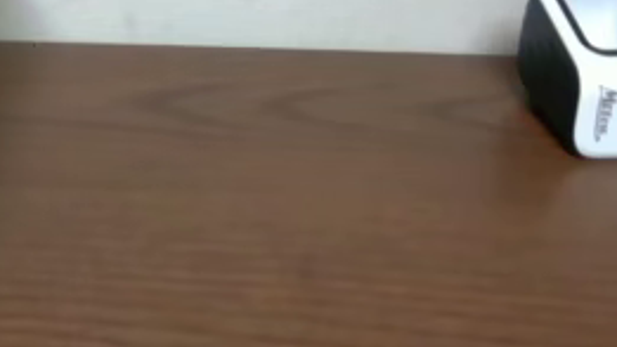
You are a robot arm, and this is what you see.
Query: What is the Euclidean distance between the surface at (325, 121) and the surface at (511, 272)?
Result: 176 mm
Query: Is the surface at (81, 27) at a shallower depth than the surface at (473, 180)?
Result: No
Query: What is the depth value of the surface at (187, 50)?
Result: 605 mm
